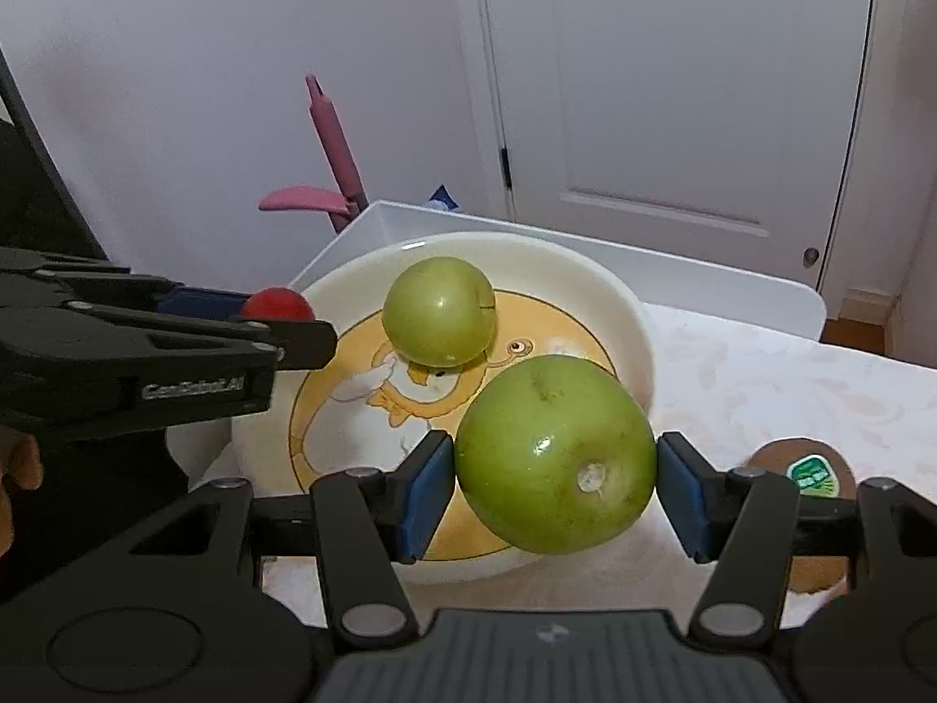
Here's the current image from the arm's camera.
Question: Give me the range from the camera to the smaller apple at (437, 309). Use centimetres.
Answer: 27.7 cm.

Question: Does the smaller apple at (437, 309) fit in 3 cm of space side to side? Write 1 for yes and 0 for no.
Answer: 0

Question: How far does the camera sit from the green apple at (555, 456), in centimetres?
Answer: 11.9 cm.

